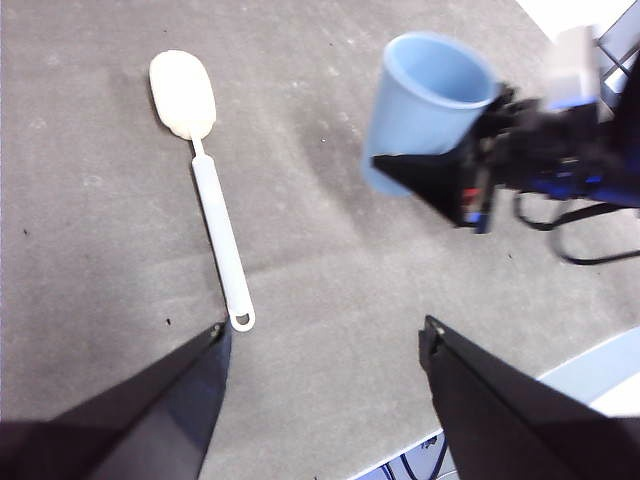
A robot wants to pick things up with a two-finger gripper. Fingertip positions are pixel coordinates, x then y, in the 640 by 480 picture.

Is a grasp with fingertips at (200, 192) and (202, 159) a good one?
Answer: No

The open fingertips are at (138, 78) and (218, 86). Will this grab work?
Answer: No

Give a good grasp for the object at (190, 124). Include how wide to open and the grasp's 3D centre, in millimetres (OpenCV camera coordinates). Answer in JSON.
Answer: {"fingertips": [[171, 148], [239, 197]], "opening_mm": 77, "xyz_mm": [-113, -63, 421]}

